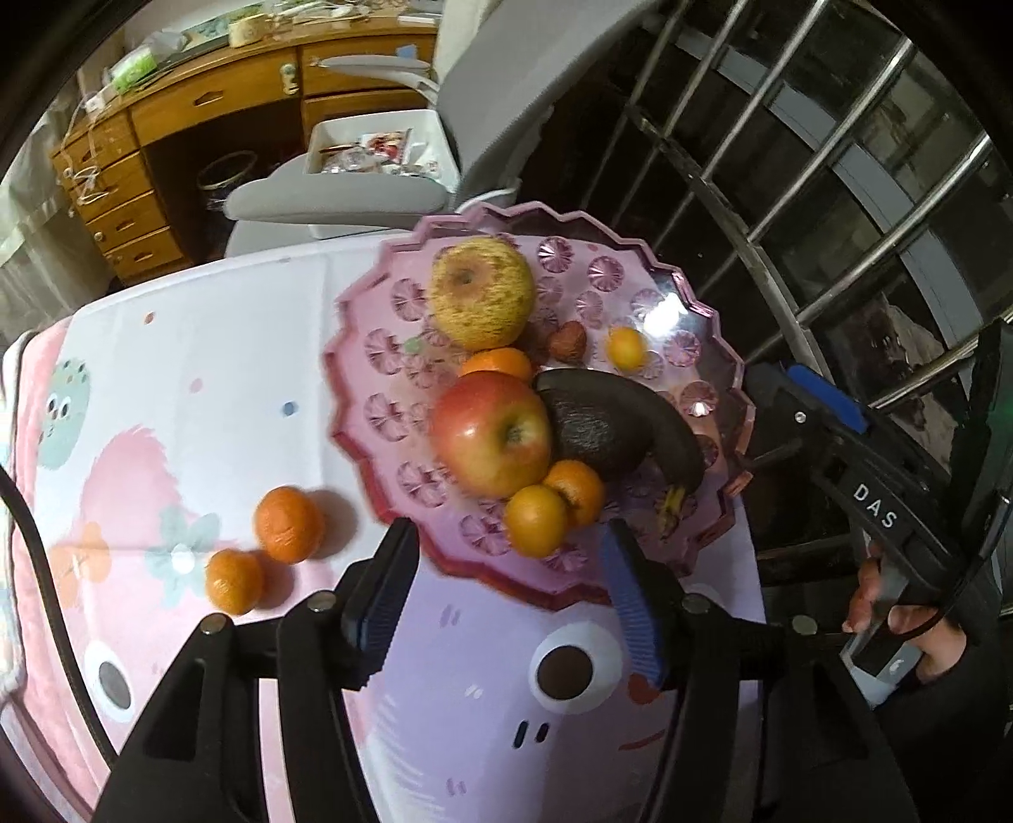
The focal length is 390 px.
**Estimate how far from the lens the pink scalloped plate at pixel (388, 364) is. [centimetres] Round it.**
23

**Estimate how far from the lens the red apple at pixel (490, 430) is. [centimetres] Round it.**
19

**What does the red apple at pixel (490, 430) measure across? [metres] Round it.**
0.06

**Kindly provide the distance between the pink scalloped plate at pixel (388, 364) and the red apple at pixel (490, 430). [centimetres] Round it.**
8

